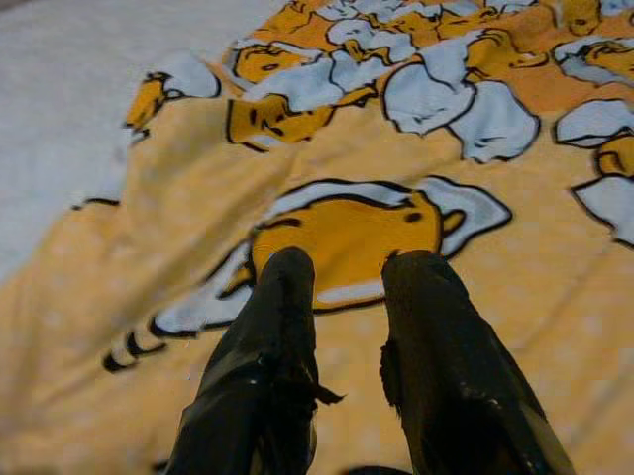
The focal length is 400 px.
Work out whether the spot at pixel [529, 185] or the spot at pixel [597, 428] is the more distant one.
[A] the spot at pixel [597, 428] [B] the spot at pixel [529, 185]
[B]
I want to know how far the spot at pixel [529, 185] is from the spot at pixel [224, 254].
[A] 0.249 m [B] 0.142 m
[A]
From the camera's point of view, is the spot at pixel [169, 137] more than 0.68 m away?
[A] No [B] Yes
[A]
